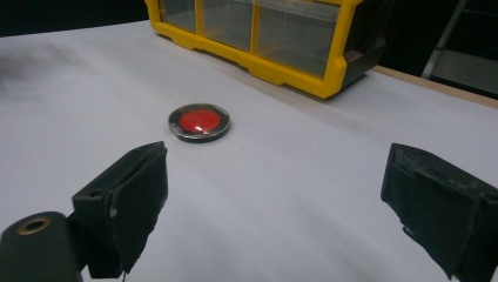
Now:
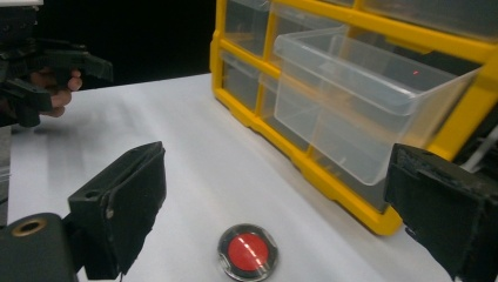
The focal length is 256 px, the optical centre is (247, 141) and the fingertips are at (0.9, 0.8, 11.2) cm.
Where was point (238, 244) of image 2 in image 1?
[190, 116]
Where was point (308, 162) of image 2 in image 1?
[253, 57]
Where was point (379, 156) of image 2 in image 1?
out of view
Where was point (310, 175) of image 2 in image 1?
[257, 68]
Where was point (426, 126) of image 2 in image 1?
out of view
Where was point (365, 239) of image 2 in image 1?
[314, 106]
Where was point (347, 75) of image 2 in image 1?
out of view
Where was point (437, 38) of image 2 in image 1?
out of view
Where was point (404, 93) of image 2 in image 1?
out of view
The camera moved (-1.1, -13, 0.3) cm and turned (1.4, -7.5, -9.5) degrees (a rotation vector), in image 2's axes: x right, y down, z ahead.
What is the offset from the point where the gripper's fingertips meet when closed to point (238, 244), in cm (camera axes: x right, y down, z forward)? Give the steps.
Same point in image 1: (190, 116)
Lens distortion: small
Corrected for the turn = (190, 116) rotated by (-1.4, 7.5, 9.5) degrees = (229, 117)
Disparity in y = 117 - 244 = -127 px
Pixels from centre = 117 - 141 = -24 px
Depth = (focal length * move down - pixels from centre * move ahead) / disparity = (256 * (-13) - (-24) * 0.3) / (-127) = (-3328 - (-7.2)) / (-127) = -3320.8 / (-127) = 26.1 cm
Right of the camera = (x - centre x) * depth / focal length = (238 - 247) * 26.1 / 256 = -0.9 cm
Down from the camera = (y - centre y) * depth / focal length = (244 - 141) * 26.1 / 256 = 10.5 cm
Offset = (right, down, depth) - fingertips = (-0.9, 10.5, 26.1) - (0.9, 0.8, 11.2) = (-1.8, 9.7, 14.9) cm
Between the fingers? no
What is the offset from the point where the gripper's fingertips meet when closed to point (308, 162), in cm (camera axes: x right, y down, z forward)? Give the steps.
Same point in image 1: (253, 57)
Lens distortion: small
Corrected for the turn = (253, 57) rotated by (-1.4, 7.5, 9.5) degrees = (300, 68)
Disparity in y = 68 - 162 = -94 px
Pixels from centre = 68 - 141 = -73 px
Depth = (focal length * move down - pixels from centre * move ahead) / disparity = (256 * (-13) - (-73) * 0.3) / (-94) = (-3328 - (-21.9)) / (-94) = -3306.1 / (-94) = 35.2 cm
Right of the camera = (x - centre x) * depth / focal length = (308 - 247) * 35.2 / 256 = 8.4 cm
Down from the camera = (y - centre y) * depth / focal length = (162 - 141) * 35.2 / 256 = 2.9 cm
Offset = (right, down, depth) - fingertips = (8.4, 2.9, 35.2) - (0.9, 0.8, 11.2) = (7.5, 2.1, 24.0) cm
Between the fingers? no
